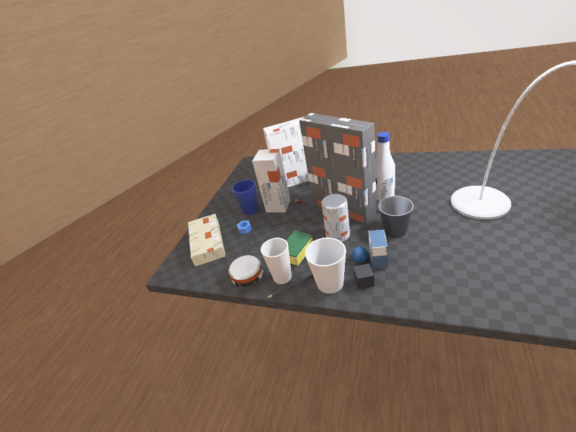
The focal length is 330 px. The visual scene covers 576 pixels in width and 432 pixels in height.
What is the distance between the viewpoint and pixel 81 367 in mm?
1594

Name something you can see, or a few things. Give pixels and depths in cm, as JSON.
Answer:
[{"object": "box", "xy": [205, 240], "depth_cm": 95.6}, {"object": "cup", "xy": [277, 262], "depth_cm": 76.4}, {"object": "bottle", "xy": [384, 169], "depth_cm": 88.6}]

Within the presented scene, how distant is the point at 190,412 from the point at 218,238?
0.844 meters

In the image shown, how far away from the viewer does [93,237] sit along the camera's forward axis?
247.5cm

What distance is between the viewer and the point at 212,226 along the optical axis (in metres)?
1.004

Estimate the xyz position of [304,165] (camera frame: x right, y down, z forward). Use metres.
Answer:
(0.058, -0.175, 1.140)

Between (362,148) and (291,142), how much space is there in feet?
1.102

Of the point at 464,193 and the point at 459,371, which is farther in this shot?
the point at 459,371

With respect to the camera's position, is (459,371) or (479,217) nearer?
(479,217)

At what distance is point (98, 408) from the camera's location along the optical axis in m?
1.416

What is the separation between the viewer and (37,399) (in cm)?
150.0

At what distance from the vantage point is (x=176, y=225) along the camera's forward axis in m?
2.407

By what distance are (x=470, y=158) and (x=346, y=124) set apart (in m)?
0.553

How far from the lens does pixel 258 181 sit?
1.003m

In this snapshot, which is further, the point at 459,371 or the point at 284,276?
the point at 459,371

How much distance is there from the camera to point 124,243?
2350 millimetres

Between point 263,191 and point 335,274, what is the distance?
0.404 meters

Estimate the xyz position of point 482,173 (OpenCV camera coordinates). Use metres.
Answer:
(0.609, -0.134, 1.034)
